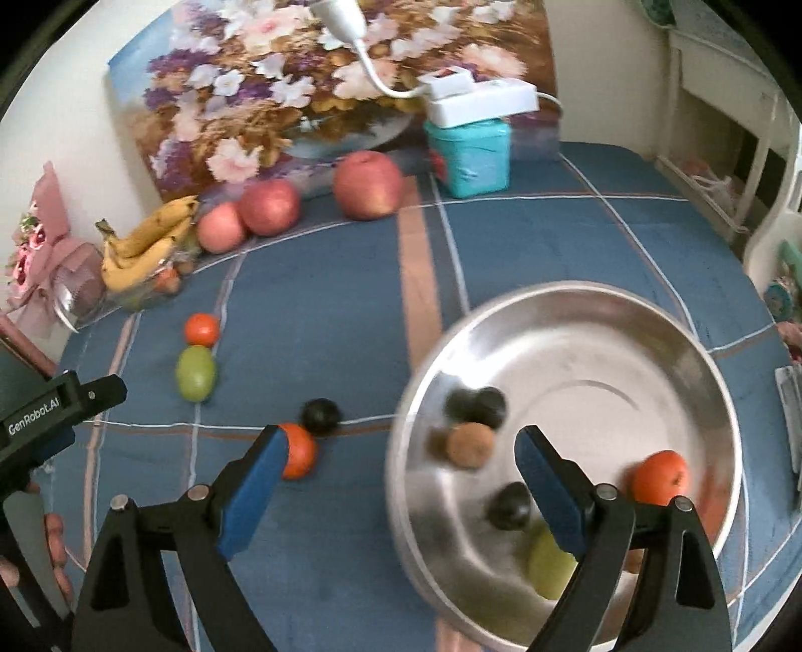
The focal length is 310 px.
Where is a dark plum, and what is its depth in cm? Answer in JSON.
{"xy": [321, 415], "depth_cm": 18.8}
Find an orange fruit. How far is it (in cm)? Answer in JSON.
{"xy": [299, 458], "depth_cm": 17.3}
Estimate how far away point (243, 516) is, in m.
0.07
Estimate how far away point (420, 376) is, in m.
0.17
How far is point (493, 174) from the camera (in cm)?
29.0
